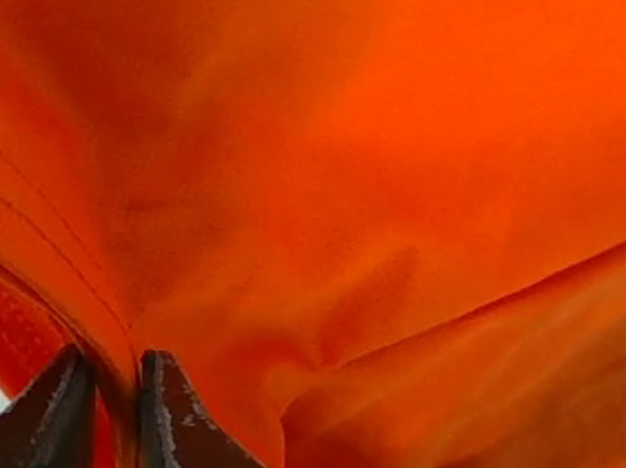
### quick q: the orange-red t-shirt at (445, 125) farther from cam than the surface at (81, 169)? (Y/N)
Y

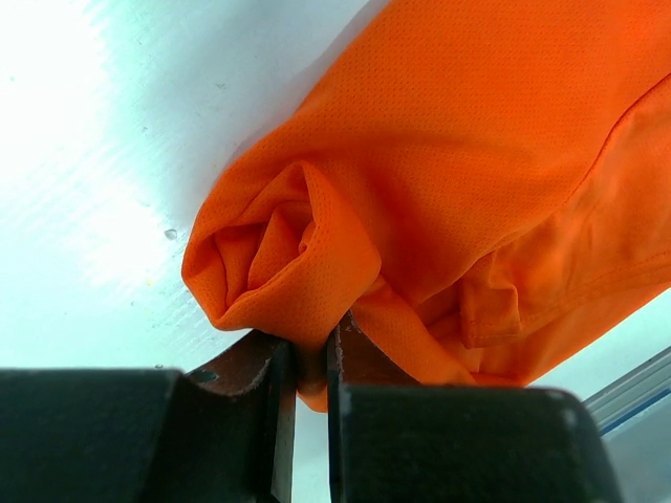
### quick q: the surface at (635, 61) farther from cam than the surface at (165, 135)? (Y/N)
Y

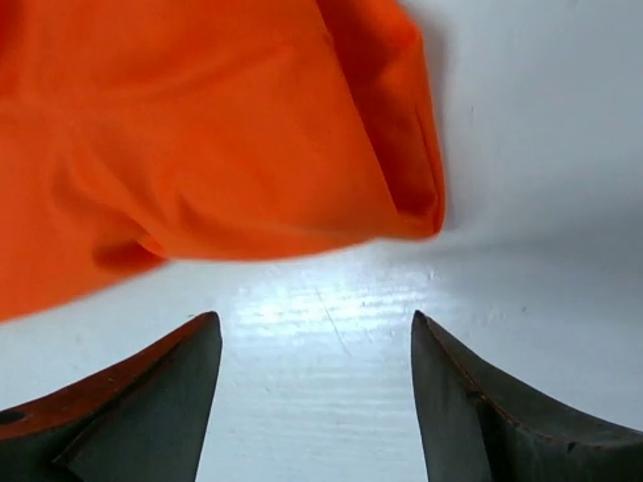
### quick q: the surface at (301, 123) farther from cam than the orange t-shirt at (137, 120)? (Y/N)
N

